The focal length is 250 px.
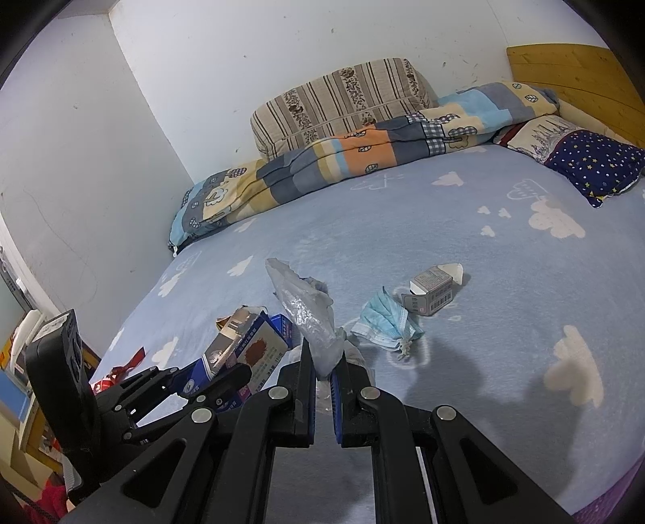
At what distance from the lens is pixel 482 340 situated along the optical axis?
22.7cm

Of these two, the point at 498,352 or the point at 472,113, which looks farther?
the point at 472,113

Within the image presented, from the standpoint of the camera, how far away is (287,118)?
2.951ft

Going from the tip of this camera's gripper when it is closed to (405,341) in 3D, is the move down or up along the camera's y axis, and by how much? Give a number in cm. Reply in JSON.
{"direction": "down", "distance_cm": 3.4}

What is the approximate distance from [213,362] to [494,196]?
1.865 feet

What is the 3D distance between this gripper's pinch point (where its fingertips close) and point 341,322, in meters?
0.217

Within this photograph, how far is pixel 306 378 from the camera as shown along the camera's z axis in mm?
85

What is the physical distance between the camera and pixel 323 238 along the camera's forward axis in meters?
0.555

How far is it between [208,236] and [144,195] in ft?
1.418

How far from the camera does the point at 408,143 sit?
2.267 ft

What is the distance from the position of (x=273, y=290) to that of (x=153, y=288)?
0.702 meters

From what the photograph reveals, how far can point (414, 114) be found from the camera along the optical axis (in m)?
0.676

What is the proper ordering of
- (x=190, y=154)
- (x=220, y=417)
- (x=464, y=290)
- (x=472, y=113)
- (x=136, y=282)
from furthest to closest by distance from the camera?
(x=190, y=154) > (x=136, y=282) > (x=472, y=113) > (x=464, y=290) > (x=220, y=417)

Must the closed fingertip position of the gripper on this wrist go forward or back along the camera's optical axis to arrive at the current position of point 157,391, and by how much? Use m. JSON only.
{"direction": "forward", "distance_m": 0.024}

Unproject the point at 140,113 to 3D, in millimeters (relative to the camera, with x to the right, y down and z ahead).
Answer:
(-1019, -944, 889)

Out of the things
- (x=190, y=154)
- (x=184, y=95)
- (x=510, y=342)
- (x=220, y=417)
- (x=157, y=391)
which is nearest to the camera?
(x=220, y=417)

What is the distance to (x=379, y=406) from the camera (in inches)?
2.67

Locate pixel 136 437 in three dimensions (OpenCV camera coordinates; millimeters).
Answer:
(-112, 98, 96)

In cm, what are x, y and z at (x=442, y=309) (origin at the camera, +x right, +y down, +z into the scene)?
(15.8, 4.0, 28.5)

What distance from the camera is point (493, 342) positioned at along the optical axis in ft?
0.718

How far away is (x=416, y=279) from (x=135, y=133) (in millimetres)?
1465

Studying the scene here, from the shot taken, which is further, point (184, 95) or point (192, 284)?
point (184, 95)

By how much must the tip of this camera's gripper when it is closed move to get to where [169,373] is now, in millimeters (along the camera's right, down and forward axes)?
(-123, 42, 36)

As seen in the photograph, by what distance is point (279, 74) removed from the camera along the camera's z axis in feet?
2.842

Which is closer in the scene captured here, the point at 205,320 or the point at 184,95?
the point at 205,320

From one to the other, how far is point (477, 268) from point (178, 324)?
643mm

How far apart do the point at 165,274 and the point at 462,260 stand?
106.5 centimetres
